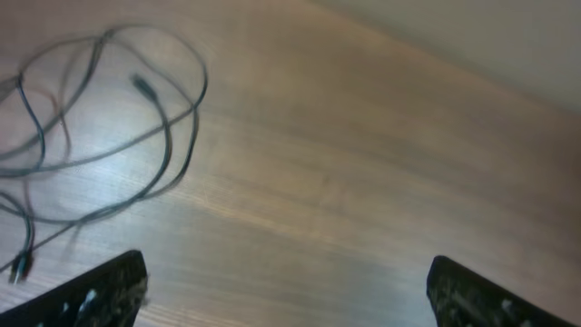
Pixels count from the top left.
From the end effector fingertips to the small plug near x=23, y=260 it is 39.1 centimeters.
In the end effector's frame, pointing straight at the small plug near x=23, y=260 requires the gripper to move down.
